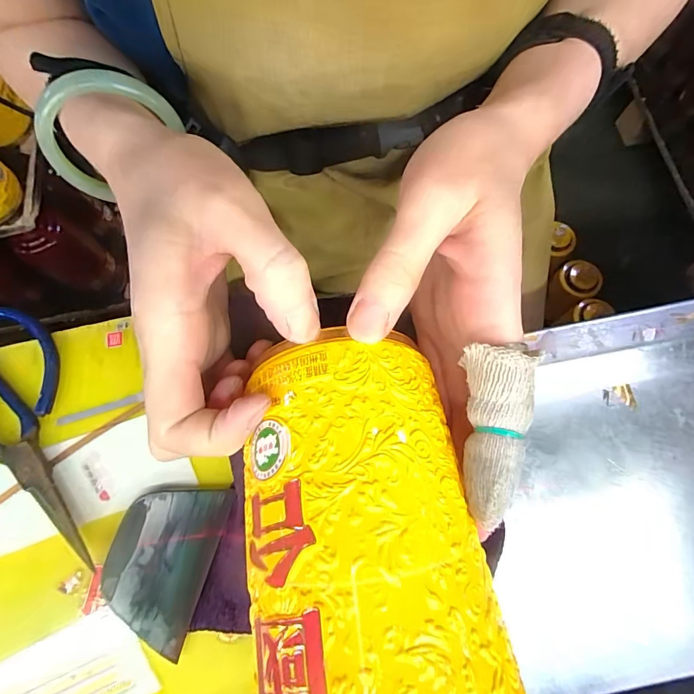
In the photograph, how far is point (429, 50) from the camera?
18.7 centimetres

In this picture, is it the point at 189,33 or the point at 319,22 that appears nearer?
the point at 319,22

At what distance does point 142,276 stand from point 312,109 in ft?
0.459

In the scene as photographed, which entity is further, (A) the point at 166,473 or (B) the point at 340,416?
(A) the point at 166,473

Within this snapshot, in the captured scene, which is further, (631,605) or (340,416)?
(631,605)

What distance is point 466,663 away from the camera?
4.39 inches

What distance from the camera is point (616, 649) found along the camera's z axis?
0.718 ft

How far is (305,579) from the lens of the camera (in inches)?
4.73

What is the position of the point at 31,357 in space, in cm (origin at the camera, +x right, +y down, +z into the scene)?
(-20.6, 0.7, 26.2)

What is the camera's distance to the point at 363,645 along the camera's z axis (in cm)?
10.9

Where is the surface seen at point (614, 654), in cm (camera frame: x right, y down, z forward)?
(14.6, 16.7, 21.8)

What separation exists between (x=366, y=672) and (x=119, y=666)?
19.7 cm

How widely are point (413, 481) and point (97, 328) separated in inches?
9.39

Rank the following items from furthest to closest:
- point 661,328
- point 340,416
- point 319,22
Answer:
point 661,328, point 319,22, point 340,416

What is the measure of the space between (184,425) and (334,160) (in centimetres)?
26.2

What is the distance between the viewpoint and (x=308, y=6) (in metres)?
0.165

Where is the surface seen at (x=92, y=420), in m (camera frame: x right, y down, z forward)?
(-0.159, 0.046, 0.250)

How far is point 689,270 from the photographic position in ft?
3.111

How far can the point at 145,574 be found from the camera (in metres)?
0.223

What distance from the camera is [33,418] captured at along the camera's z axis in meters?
0.247

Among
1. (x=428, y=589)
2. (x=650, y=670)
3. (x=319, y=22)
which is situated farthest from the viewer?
(x=650, y=670)

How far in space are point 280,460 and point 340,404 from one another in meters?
0.028

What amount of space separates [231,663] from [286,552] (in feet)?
0.495
